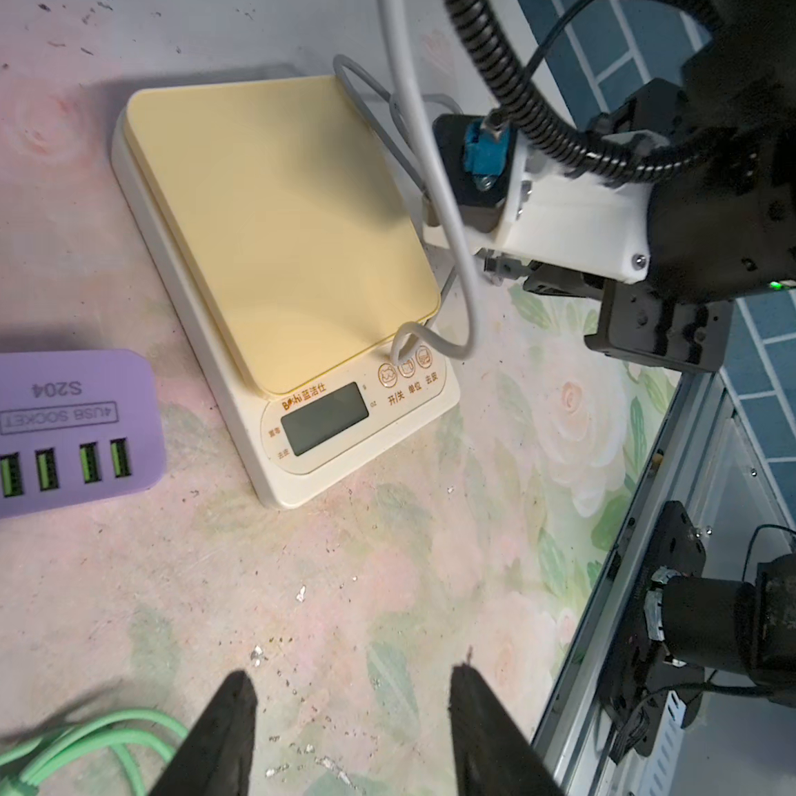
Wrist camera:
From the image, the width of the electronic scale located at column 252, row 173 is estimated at 13 cm.
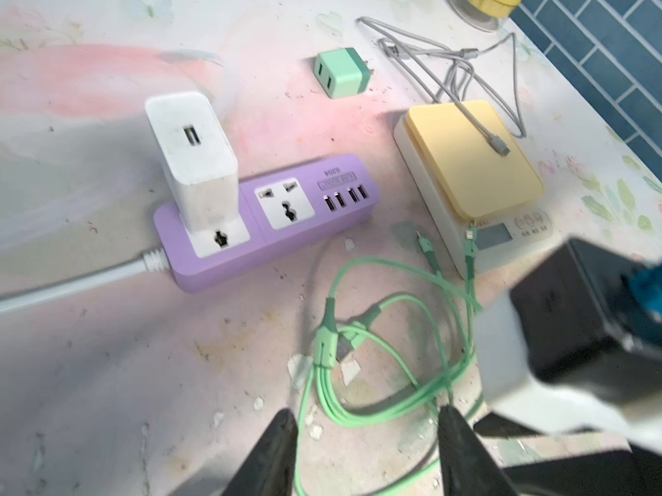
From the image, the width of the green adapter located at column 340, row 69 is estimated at 5 cm.
